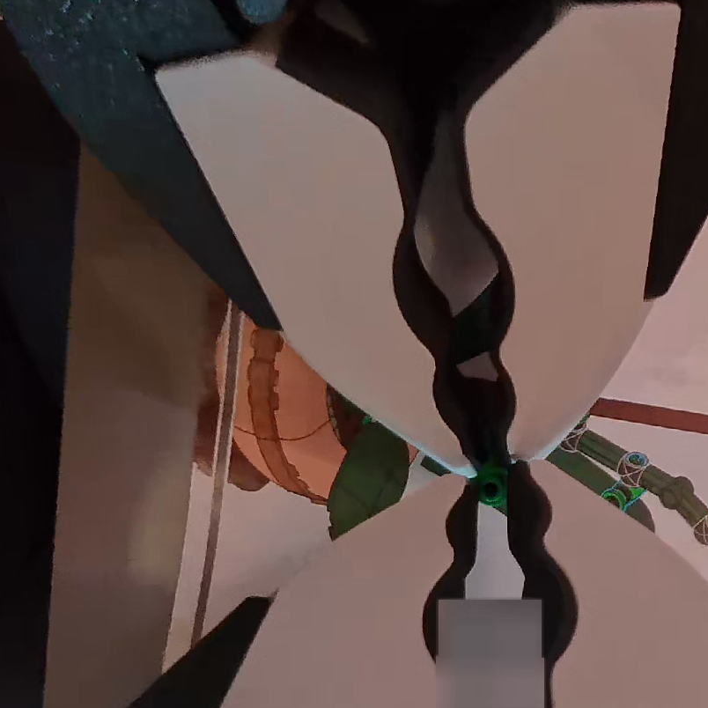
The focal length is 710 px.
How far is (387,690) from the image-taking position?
0.075 m

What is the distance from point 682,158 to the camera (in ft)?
0.316

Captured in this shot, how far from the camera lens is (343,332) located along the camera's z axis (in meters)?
0.125

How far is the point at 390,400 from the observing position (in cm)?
13.2

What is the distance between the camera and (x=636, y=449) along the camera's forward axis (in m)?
0.153

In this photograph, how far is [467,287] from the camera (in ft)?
0.537

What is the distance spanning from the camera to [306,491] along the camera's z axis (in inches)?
6.74
